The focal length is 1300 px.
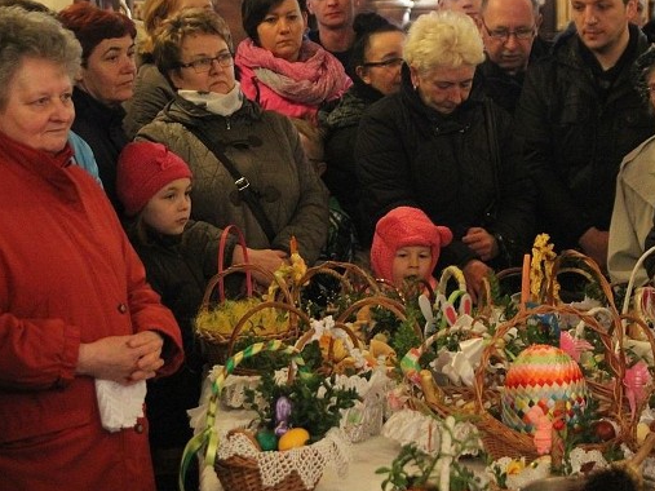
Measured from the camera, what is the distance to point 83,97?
3804mm

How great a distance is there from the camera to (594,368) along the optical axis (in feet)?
10.1

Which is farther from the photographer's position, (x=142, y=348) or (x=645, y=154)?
(x=645, y=154)

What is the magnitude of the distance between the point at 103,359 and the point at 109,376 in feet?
0.17

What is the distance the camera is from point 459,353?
296 cm

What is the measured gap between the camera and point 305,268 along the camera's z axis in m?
3.62

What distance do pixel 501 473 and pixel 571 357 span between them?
0.45 m

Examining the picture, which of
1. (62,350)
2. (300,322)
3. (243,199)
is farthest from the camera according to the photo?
(243,199)

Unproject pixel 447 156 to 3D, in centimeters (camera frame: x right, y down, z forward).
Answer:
(41, -30, 441)

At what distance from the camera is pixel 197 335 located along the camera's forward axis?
11.3ft

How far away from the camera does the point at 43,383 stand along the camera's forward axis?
2.70 metres

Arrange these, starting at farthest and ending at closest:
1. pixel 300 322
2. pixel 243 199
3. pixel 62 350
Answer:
pixel 243 199
pixel 300 322
pixel 62 350

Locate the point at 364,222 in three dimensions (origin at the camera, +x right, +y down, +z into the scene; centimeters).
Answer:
(13, -8, 454)

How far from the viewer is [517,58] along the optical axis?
5144 mm

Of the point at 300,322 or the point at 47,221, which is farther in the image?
the point at 300,322

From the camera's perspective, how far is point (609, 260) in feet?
13.7

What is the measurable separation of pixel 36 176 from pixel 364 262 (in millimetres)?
1932

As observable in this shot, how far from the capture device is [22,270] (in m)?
2.74

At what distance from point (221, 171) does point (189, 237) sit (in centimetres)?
27

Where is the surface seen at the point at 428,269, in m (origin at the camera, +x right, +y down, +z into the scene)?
(0.31, 0.07, 3.94)

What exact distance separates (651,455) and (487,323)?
748 millimetres

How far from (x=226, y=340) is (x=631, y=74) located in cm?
199

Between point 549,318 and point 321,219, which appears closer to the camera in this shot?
point 549,318
